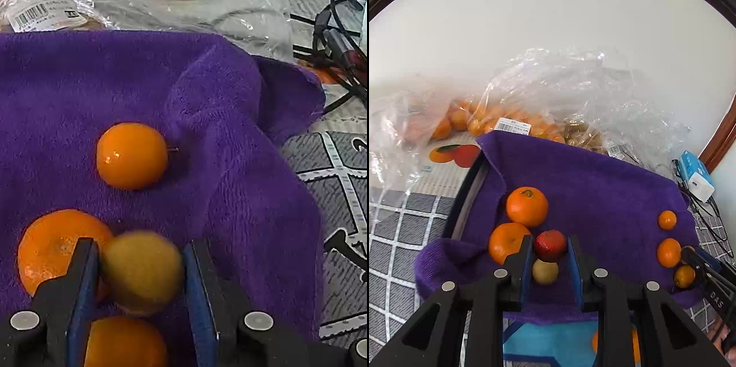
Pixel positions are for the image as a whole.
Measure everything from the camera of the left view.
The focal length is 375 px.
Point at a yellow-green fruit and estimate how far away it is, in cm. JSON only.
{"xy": [143, 274], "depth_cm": 10.4}
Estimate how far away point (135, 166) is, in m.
0.164
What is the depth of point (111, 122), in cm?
20.9
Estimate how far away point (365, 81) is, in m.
0.223
